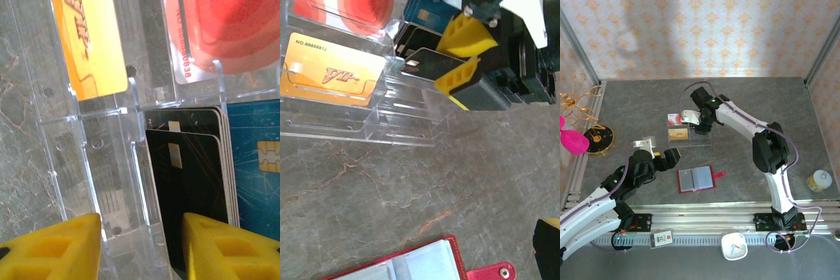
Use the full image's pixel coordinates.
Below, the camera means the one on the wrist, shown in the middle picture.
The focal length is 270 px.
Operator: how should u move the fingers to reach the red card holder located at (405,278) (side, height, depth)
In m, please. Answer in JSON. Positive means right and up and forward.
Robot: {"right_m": 0.007, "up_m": -0.151, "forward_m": 0.092}
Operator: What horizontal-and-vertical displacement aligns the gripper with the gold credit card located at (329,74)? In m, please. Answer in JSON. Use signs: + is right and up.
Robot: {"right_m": -0.060, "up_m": 0.015}
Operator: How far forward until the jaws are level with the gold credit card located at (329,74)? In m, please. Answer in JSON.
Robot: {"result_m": 0.161}
